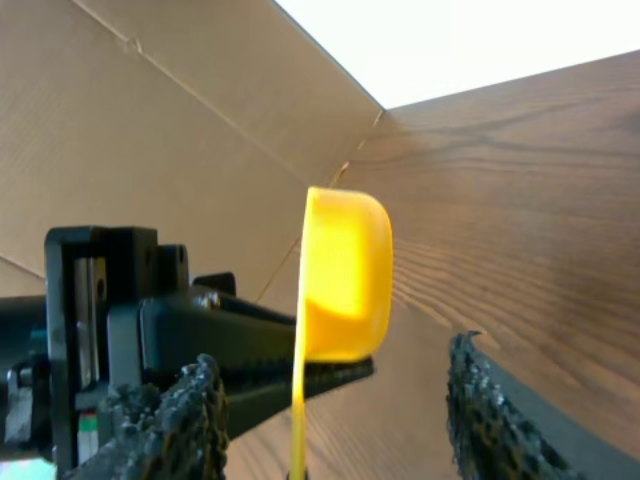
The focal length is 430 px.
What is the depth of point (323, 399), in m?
0.515
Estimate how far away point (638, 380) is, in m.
0.282
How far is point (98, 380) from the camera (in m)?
0.130
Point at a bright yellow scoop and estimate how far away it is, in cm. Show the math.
Position in the image: (346, 247)
Edge pixels: (297, 333), (382, 339)
Span in the image = √((382 − 297)² + (339 − 333)²) = 85 px
Real span ≈ 2.7 cm
Distance = focal length × real span ÷ span in the image = 430 × 2.7 ÷ 85 = 13.7 cm
